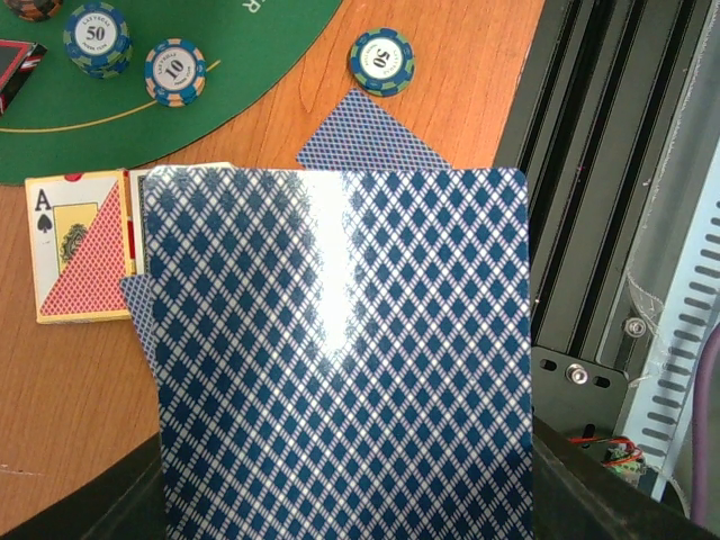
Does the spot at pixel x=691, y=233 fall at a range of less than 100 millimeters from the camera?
Nope.
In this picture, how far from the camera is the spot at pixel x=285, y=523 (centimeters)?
5.2 centimeters or so.
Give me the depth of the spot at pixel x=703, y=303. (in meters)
Close to 0.281 meters.
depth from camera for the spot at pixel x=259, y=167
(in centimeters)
Around 29.0 centimeters.
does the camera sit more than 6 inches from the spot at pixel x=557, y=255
Yep.
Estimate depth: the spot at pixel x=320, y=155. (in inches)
Maybe 11.3 inches.
